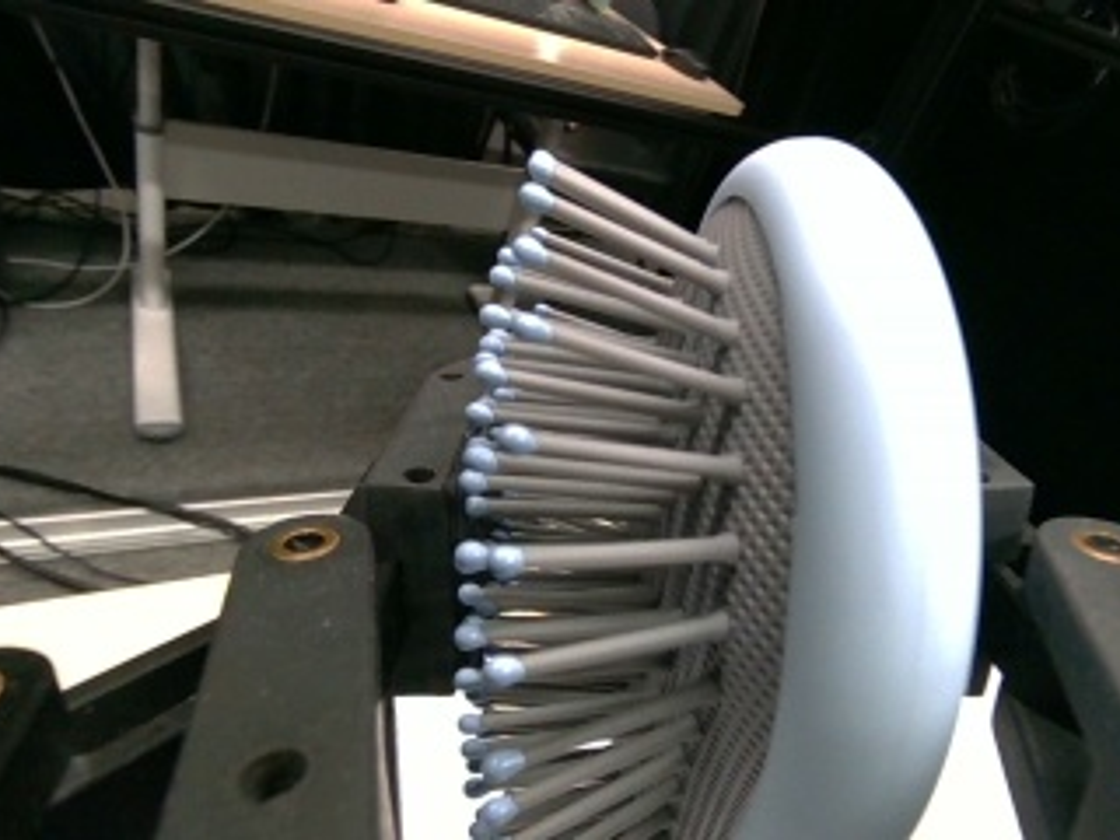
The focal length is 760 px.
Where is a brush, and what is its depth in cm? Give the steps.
Pixel: (715, 558)
Edges: (462, 492), (973, 486)
Size in the image = √((973 − 462)² + (492 − 486)²) = 511 px
Actual size ≈ 5.0 cm
Depth = focal length × actual size / size in the image = 760 × 5.0 / 511 = 7.4 cm
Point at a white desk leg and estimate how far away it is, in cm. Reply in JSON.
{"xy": [155, 337], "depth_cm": 137.5}
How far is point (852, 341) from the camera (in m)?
0.068
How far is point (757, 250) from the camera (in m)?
0.085
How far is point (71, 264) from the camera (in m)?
1.496
